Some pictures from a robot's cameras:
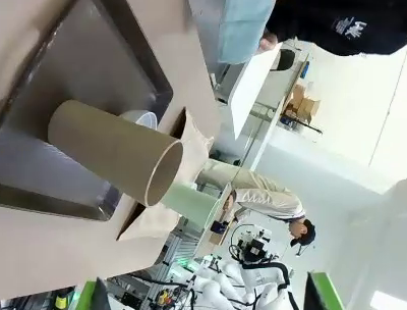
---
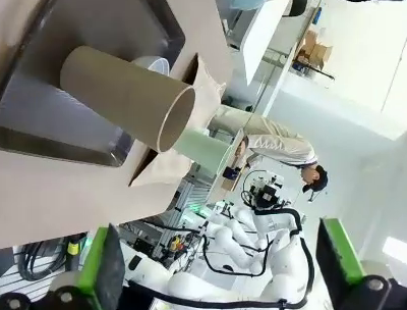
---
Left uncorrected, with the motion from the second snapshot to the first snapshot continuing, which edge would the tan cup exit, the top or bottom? bottom
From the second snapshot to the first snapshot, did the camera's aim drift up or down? up
